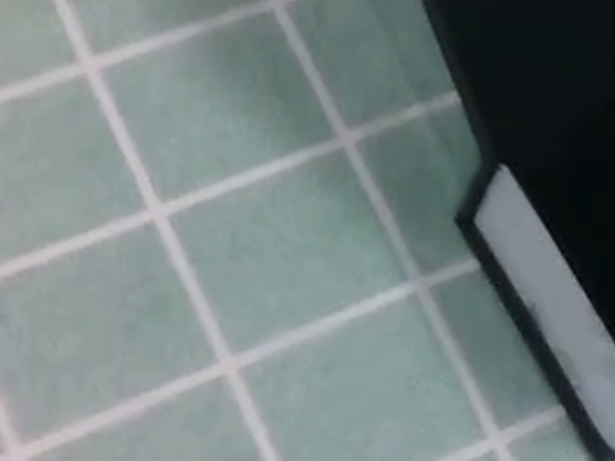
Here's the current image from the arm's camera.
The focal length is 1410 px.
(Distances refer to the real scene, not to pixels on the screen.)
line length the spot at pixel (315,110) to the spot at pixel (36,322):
8.1cm
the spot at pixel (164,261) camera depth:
32.1cm
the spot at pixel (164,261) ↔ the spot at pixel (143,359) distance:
2.3cm
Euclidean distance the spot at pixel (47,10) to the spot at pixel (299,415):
11.3cm
